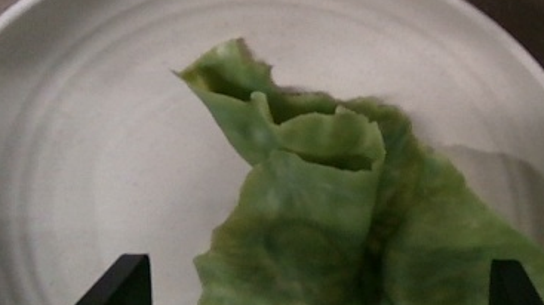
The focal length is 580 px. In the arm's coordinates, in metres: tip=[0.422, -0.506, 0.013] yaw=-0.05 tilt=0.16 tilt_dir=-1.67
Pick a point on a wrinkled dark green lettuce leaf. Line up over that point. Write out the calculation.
Wrinkled dark green lettuce leaf: at (344, 270)
Where the gripper would land: (321, 287)
Gap right in the picture ≈ 0.007 m
Gap up in the picture ≈ 0.007 m
Picture right, in the arm's axes = (cos(yaw), sin(yaw)) = (cos(-0.05), sin(-0.05)) = (0.999, -0.050)
Picture up, in the arm's axes = (-sin(yaw), cos(yaw)) = (0.050, 0.999)
Move = gap right · picture right + gap up · picture up = 0.007 · (0.999, -0.050) + 0.007 · (0.050, 0.999) = (0.007, 0.007) m
Goal = tip + move = (0.422, -0.506) + (0.007, 0.007) = (0.429, -0.499) m
Distance to move = √(0.007² + 0.007²) = 0.010 m
Lined up already (within 0.02 m)? 0.010 < 0.02, so yes
